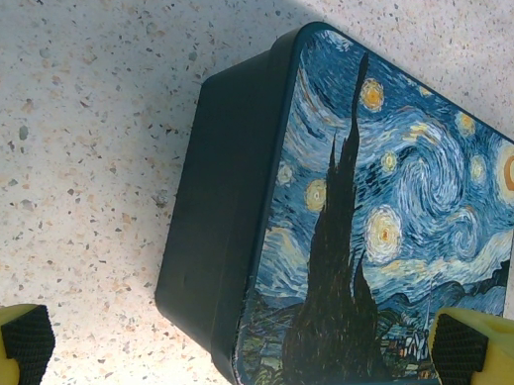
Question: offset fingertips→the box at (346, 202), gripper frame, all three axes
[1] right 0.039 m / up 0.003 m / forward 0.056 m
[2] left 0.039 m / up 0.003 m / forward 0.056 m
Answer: 1

